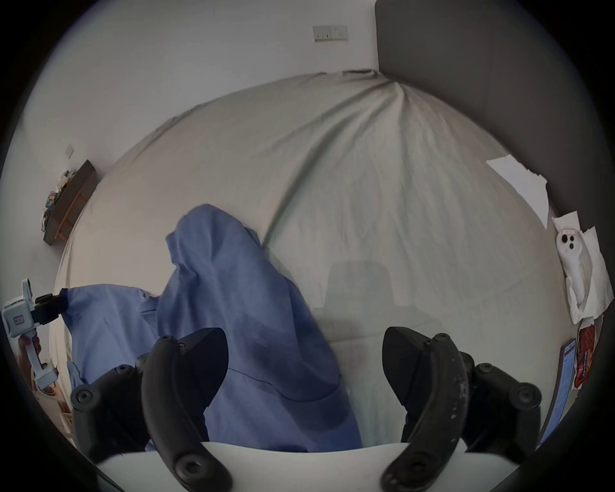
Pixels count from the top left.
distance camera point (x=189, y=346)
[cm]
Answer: 7.6 cm
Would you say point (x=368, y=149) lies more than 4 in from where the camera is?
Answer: yes
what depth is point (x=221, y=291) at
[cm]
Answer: 16.8 cm
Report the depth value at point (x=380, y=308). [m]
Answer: 0.126 m
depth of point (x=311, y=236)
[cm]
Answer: 16.7 cm
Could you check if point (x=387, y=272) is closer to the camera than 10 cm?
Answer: no
